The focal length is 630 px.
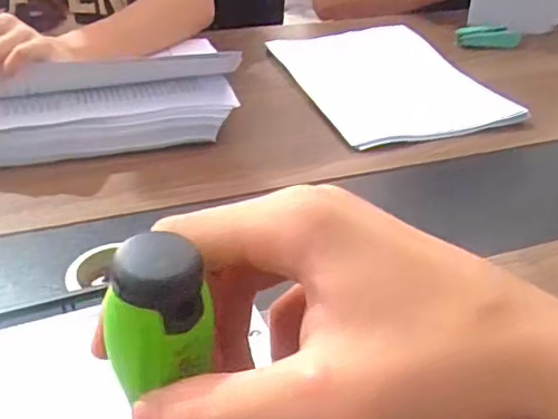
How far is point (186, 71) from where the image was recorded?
66.3 cm

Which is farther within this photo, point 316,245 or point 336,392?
point 316,245

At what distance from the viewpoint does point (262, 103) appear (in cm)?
72.2

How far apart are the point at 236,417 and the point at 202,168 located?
1.543ft

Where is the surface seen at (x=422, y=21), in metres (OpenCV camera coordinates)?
(0.250, -0.327, 1.080)

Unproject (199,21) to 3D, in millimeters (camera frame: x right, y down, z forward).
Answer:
(-103, -245, 823)

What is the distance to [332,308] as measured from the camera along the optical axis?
0.539 ft

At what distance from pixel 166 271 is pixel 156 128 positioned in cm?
48.8

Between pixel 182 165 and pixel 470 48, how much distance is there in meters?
0.569

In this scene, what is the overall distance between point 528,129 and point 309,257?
25.46 inches

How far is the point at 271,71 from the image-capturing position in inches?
32.17

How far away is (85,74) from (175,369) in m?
0.523

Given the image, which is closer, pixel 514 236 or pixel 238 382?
pixel 238 382

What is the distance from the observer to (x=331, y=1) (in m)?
1.178

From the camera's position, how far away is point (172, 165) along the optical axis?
0.614 meters

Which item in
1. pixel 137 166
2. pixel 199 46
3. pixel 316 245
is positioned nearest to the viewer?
pixel 316 245

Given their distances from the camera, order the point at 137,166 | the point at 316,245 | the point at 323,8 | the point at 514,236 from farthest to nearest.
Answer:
the point at 323,8 → the point at 514,236 → the point at 137,166 → the point at 316,245

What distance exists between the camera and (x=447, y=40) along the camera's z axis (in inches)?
40.13

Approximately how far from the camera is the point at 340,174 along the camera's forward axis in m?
0.611

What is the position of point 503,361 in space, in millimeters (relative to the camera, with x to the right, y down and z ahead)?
(59, 40, 161)

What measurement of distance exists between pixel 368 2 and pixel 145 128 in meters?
0.652

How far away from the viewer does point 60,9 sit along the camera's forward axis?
91.1 cm
